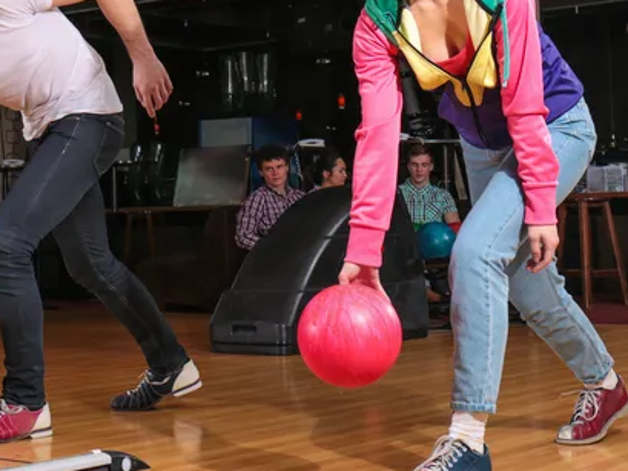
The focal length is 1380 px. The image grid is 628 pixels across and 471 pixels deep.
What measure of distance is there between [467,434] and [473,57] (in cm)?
78

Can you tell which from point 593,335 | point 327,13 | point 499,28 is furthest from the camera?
point 327,13

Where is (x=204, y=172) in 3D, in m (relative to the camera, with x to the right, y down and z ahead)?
(-0.95, -0.55, 11.94)

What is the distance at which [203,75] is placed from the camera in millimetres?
14102

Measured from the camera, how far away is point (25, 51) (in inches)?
139

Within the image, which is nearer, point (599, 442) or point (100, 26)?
point (599, 442)

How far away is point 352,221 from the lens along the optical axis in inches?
116

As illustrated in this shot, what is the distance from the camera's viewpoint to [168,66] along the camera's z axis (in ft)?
44.6

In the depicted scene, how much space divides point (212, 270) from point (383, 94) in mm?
6586

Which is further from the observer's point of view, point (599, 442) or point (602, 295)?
point (602, 295)

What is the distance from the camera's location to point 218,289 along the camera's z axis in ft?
31.0

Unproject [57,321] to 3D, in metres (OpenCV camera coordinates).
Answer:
(-1.66, 0.56, 8.83)

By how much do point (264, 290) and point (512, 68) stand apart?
3.41m

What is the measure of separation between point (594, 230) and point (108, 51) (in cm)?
546

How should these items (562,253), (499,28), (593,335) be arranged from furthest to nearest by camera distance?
(562,253)
(593,335)
(499,28)

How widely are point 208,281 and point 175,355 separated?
5.30m

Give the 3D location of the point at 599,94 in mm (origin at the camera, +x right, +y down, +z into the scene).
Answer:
(2738, -1369, 13505)

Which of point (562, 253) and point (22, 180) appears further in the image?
point (562, 253)

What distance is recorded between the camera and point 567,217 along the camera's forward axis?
10600mm

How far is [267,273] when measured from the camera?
625 cm

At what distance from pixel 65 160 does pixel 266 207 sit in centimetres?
465

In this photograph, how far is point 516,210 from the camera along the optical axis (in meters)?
2.95

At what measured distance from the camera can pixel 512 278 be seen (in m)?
3.24
